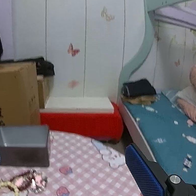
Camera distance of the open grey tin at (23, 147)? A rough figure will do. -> Close to 31cm.
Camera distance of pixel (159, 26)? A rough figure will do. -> Close to 156cm.
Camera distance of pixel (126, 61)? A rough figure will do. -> Close to 167cm.
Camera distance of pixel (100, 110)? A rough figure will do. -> Close to 147cm.
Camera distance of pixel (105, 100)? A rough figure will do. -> Close to 167cm.
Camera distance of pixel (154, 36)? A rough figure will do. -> Close to 160cm.
